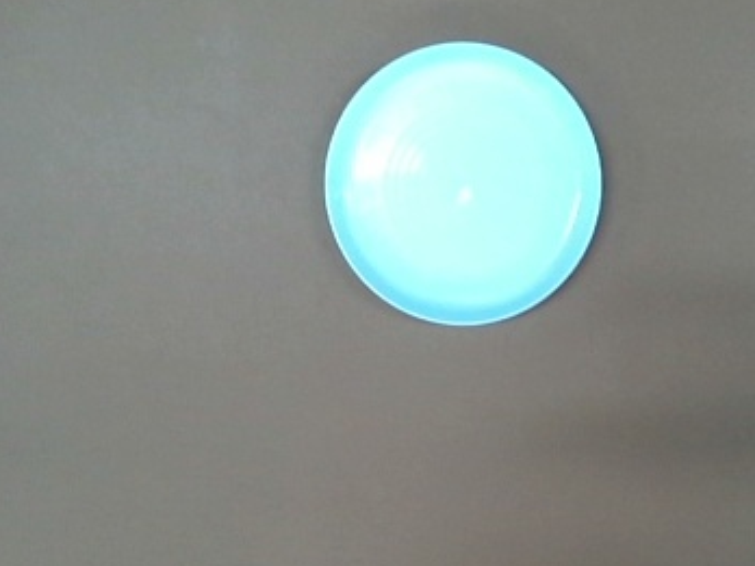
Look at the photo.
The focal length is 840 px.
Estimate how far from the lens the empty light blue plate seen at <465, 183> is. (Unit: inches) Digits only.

22.7

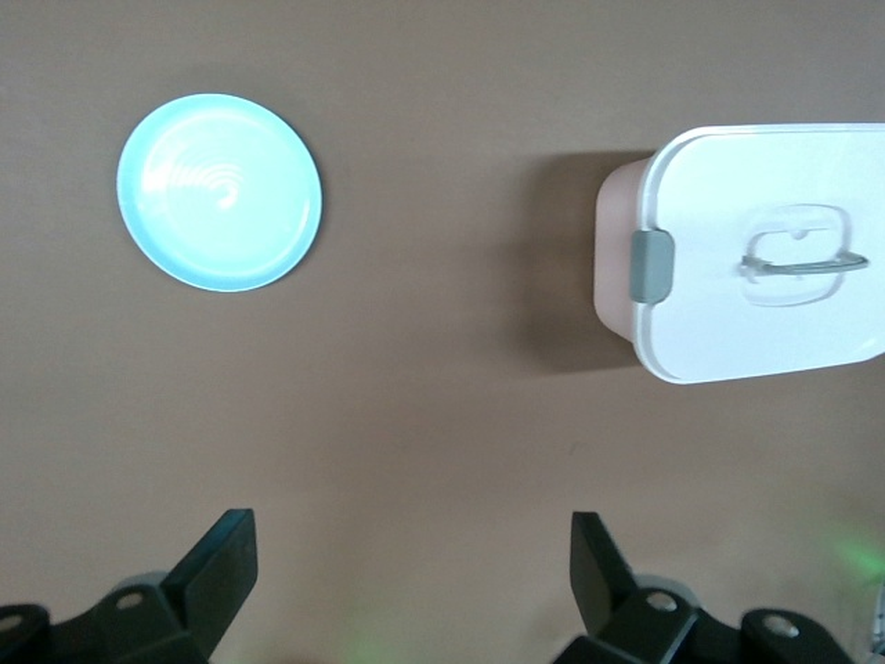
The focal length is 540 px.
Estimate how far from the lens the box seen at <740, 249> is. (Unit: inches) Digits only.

19.5

